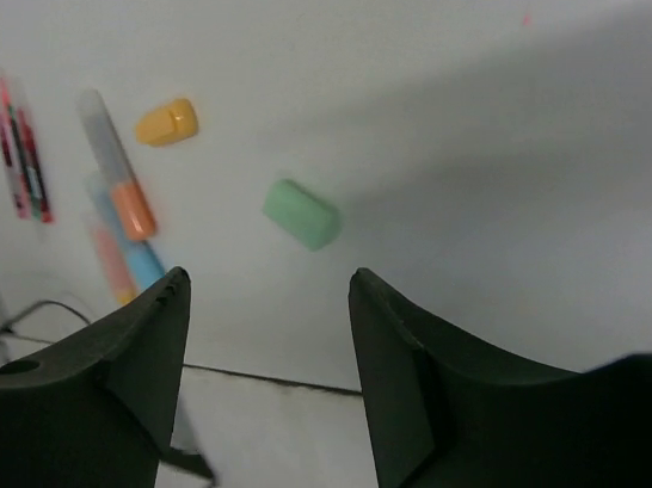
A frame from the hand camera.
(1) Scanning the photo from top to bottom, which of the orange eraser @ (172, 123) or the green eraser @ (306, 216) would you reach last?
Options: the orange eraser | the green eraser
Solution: the green eraser
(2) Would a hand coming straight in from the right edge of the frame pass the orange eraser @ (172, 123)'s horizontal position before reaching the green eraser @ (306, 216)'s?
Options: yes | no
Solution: no
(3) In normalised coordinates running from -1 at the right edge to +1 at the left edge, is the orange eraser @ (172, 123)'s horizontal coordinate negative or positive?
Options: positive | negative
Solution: positive
